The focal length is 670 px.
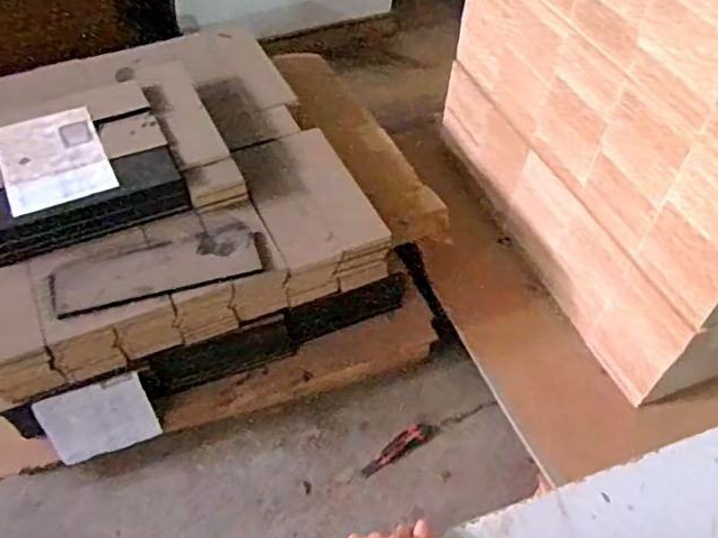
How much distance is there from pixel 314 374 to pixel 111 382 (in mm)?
488

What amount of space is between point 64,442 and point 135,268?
42.9 centimetres

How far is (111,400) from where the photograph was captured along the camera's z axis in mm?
1449

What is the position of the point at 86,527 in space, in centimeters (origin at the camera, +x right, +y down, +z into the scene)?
(-61.0, 58.0, 146.9)

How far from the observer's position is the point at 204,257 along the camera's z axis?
1442 mm

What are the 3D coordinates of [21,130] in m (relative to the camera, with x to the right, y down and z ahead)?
(-0.744, -0.306, 1.450)

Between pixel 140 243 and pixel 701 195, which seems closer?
pixel 701 195

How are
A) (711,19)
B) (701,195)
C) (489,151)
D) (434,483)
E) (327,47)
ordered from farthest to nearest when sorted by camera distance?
1. (327,47)
2. (489,151)
3. (434,483)
4. (701,195)
5. (711,19)

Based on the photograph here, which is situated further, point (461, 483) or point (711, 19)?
point (461, 483)

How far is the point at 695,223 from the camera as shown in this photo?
1.32m

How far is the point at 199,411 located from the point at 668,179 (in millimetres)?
1146

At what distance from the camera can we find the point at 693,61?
120.1cm

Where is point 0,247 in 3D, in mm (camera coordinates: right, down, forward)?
(-733, -45, 1341)

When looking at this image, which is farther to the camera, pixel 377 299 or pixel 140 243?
pixel 377 299

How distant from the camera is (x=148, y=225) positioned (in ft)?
4.78

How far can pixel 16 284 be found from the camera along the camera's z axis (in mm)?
1360

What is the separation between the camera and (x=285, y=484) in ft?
5.02

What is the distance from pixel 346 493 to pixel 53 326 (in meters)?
0.74

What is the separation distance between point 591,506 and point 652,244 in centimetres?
91.1

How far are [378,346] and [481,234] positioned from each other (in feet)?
2.01

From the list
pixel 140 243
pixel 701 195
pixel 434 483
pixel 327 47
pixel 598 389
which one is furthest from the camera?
pixel 327 47

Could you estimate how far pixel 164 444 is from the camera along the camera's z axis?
1.56 metres

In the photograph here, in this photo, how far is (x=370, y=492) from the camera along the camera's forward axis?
1551mm
